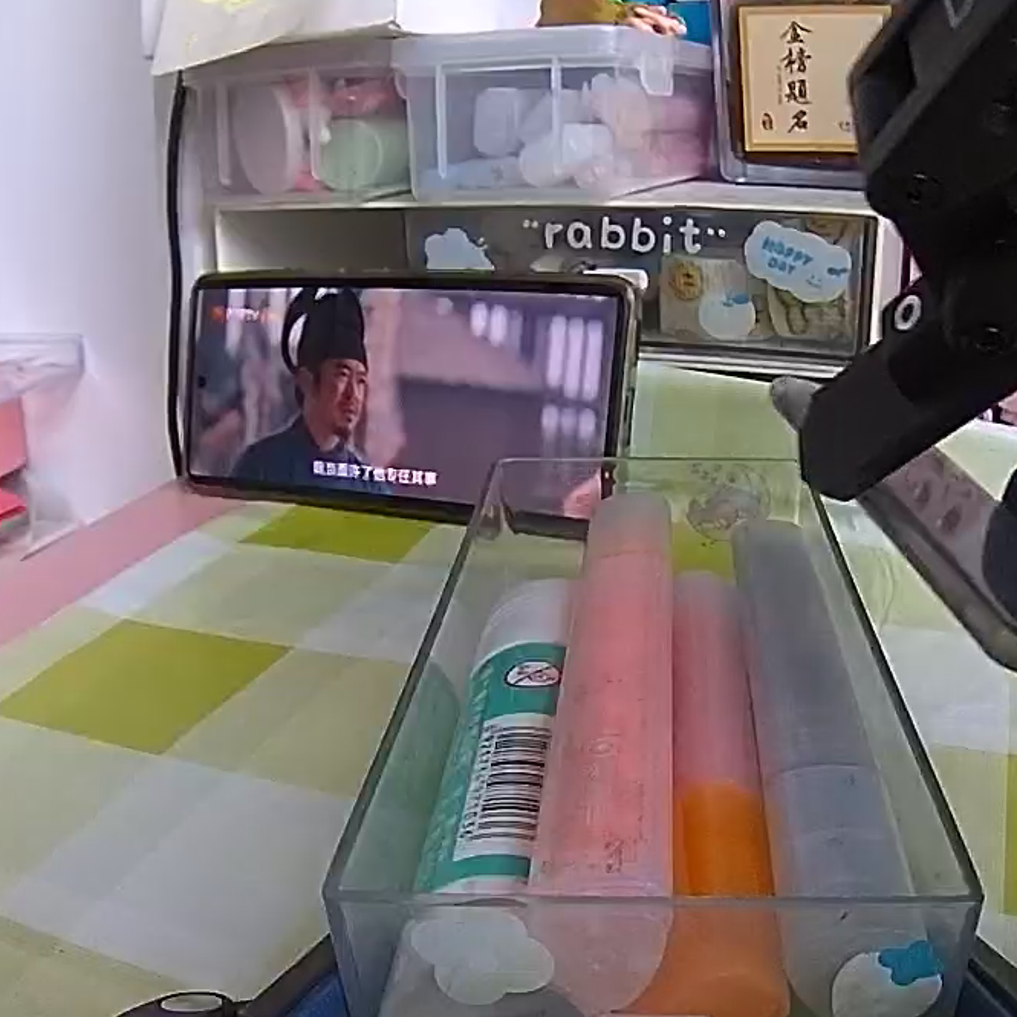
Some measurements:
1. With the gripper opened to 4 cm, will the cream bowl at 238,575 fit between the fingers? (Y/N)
This photo doesn't show any cream bowl.
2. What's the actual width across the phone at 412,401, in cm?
About 7.5 cm, judging by the image.
